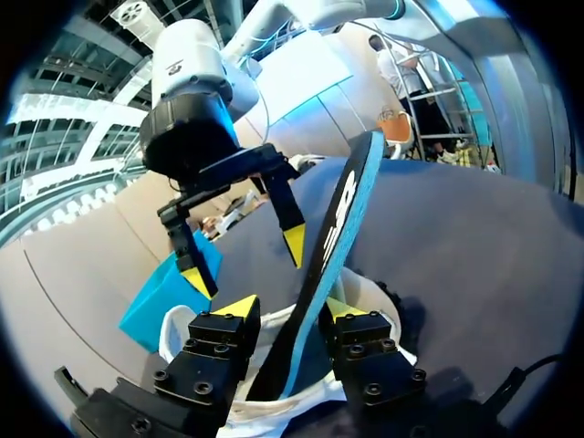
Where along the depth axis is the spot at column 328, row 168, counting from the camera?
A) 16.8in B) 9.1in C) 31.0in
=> C)
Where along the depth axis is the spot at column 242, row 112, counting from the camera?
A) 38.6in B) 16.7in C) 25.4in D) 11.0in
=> D)
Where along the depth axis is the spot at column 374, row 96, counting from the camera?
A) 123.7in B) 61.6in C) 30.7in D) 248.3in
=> B)
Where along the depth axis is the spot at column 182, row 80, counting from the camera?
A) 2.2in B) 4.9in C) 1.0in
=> B)
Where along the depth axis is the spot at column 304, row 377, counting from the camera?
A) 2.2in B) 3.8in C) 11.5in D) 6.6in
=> D)
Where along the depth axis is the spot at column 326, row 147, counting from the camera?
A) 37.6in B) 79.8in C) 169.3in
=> B)
